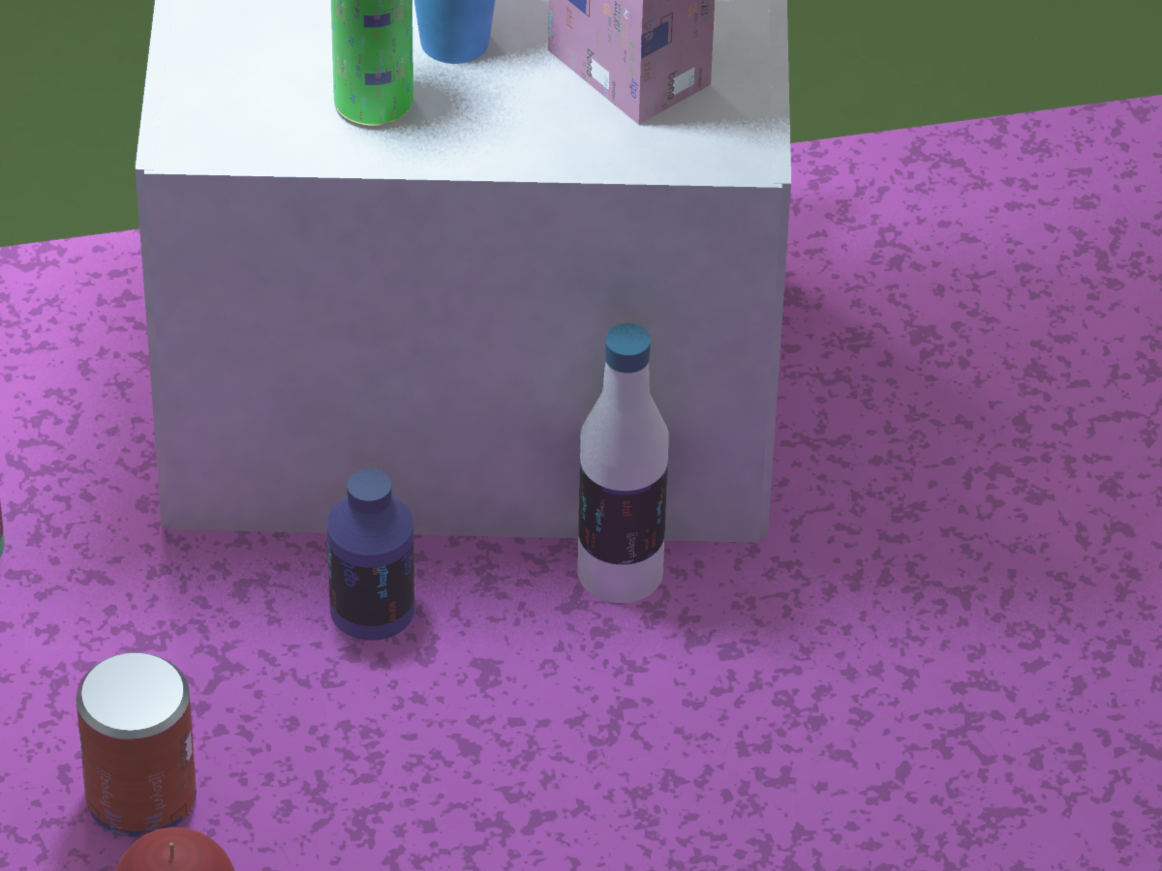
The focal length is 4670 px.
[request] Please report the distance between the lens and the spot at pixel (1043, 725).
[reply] 3.19 m
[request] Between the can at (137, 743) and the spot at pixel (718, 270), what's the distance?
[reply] 0.50 m
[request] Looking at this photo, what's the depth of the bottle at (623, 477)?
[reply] 3.16 m
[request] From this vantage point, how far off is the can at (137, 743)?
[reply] 3.03 m
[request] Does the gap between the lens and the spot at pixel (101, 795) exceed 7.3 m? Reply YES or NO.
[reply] NO
